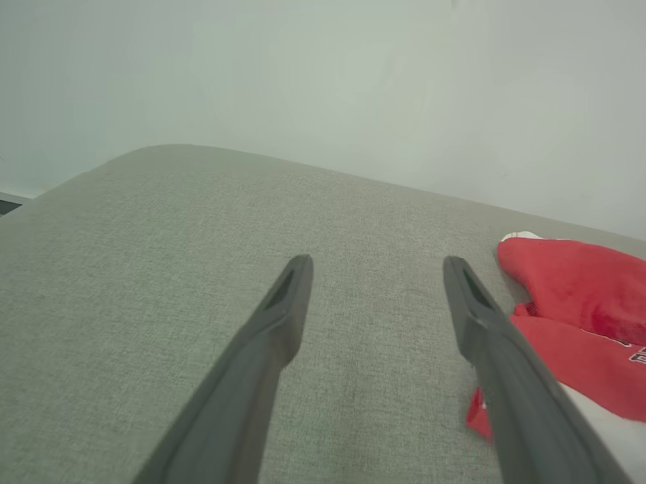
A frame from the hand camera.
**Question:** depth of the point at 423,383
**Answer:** Depth: 20 centimeters.

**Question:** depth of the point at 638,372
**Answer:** Depth: 16 centimeters.

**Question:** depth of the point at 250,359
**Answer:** Depth: 7 centimeters.

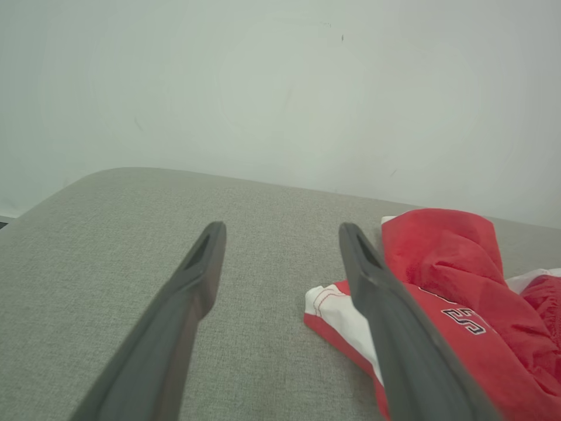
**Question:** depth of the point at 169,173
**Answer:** Depth: 48 centimeters.

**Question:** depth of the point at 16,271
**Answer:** Depth: 25 centimeters.

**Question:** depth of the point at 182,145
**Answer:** Depth: 64 centimeters.

